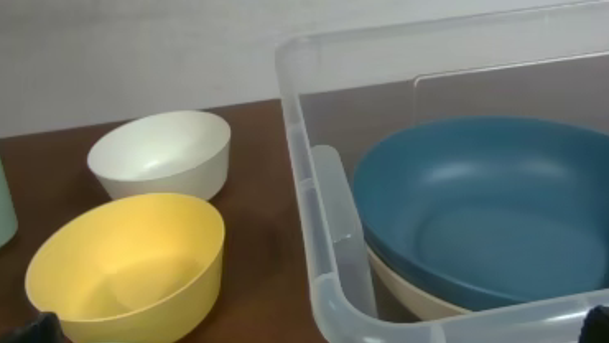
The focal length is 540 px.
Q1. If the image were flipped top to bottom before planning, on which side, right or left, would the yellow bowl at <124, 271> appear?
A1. Left

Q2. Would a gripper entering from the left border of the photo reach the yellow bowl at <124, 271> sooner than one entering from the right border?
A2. Yes

